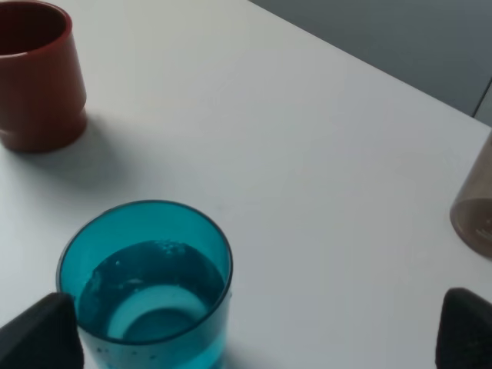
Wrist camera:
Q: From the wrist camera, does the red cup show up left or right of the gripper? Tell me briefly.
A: That's left.
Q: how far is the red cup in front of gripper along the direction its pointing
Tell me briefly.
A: Close to 9.0 inches.
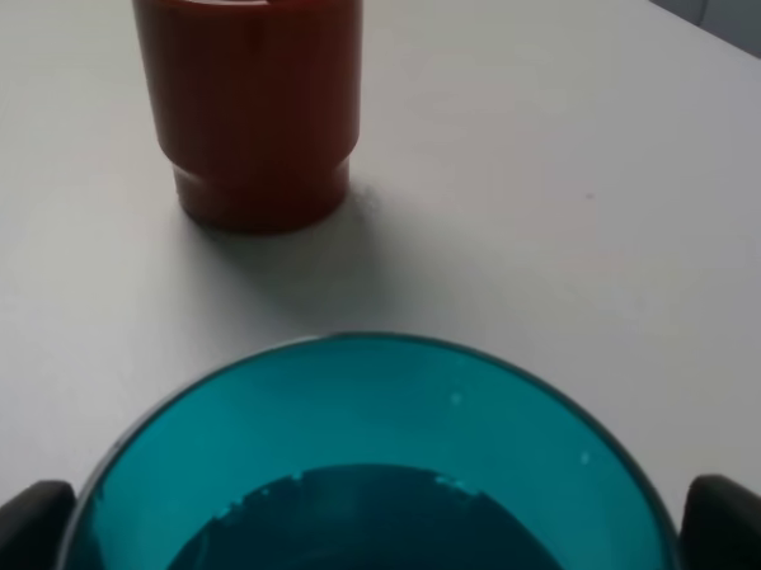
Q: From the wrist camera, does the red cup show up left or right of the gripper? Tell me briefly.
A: That's left.
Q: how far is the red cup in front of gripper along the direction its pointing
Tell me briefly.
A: Close to 5.9 inches.
